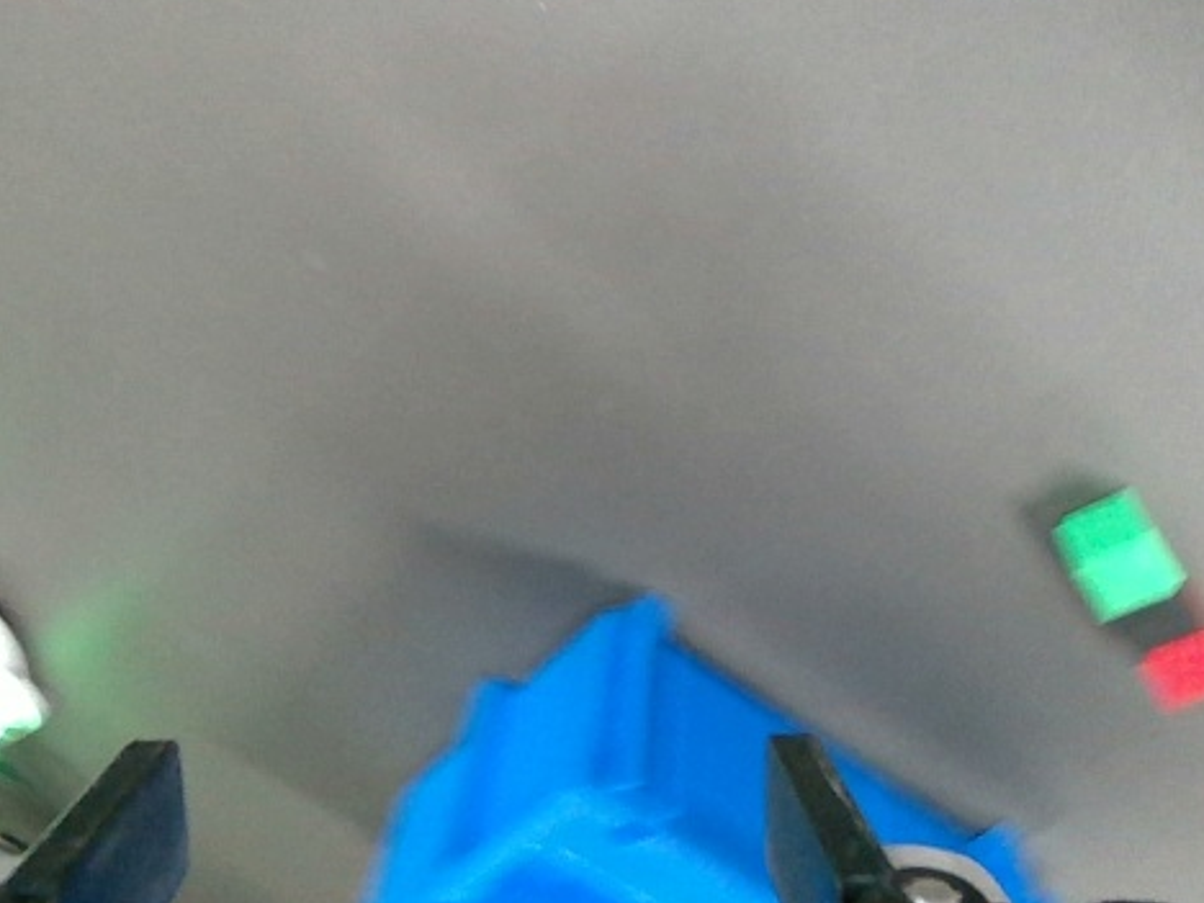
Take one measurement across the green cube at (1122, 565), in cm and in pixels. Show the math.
Actual size ~ 5.2 cm
Endpoints: (1086, 505), (1146, 604)
Size in the image = sqrt((1146 - 1086)**2 + (604 - 505)**2) = 116 px
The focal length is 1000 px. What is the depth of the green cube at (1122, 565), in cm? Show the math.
Distance = focal length * actual size / size in the image = 1000 * 5.2 / 116 = 44.8 cm
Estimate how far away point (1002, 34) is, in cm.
38.0
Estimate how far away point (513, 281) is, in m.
0.468
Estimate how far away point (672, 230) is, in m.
0.442
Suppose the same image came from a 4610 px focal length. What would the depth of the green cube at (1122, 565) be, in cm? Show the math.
Distance = focal length * actual size / size in the image = 4610 * 5.2 / 116 = 206.7 cm
